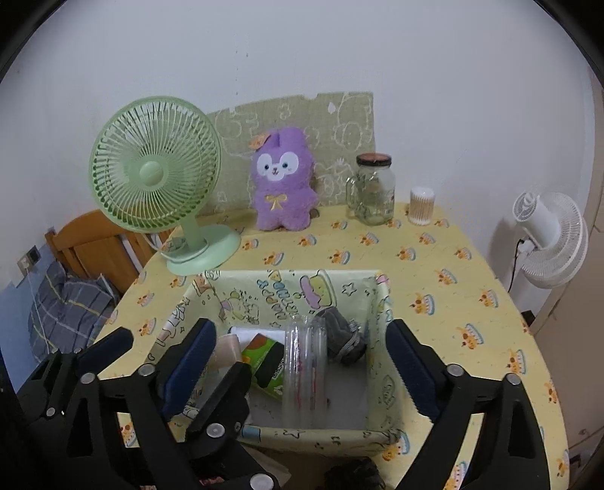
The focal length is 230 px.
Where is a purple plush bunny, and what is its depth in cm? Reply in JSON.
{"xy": [282, 164], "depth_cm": 44.0}
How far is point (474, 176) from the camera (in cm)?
47.4
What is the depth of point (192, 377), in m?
0.081
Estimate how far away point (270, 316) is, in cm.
25.2
